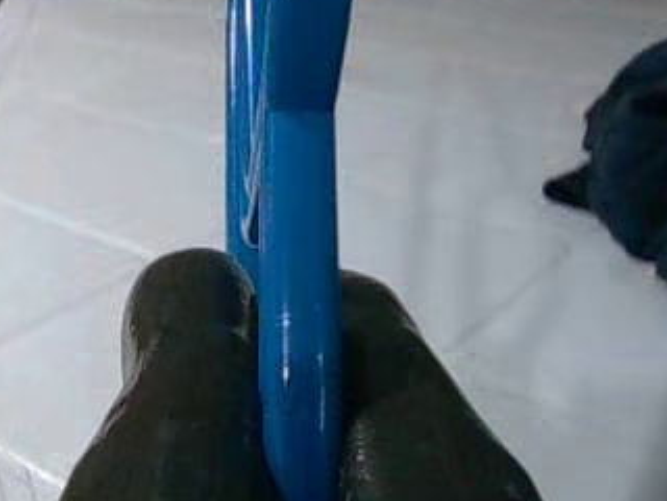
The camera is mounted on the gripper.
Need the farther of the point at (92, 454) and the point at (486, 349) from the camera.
the point at (486, 349)

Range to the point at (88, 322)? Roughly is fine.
~0.29 m

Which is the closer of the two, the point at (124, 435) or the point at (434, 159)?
the point at (124, 435)

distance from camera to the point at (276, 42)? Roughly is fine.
~0.07 m

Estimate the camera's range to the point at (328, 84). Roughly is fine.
~0.07 m

